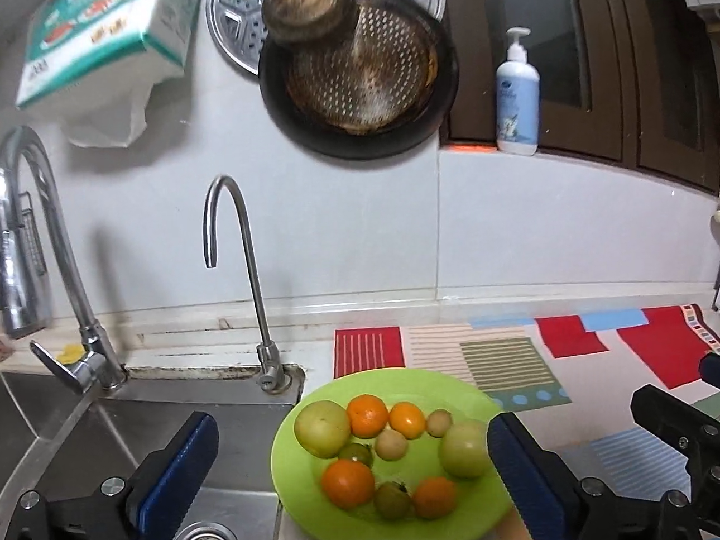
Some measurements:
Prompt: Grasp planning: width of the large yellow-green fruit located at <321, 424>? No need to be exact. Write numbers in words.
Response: five centimetres

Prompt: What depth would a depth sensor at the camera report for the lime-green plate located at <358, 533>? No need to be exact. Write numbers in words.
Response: twenty-two centimetres

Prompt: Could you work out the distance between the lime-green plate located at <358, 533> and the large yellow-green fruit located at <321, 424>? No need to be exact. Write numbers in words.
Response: ten centimetres

